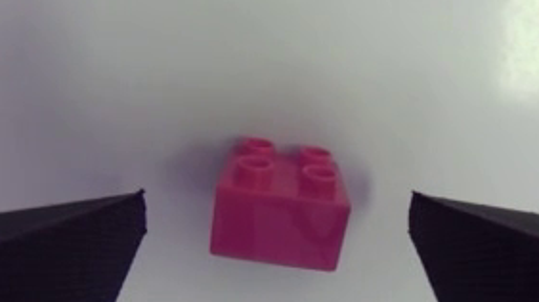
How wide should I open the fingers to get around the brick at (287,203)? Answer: 2.9 cm
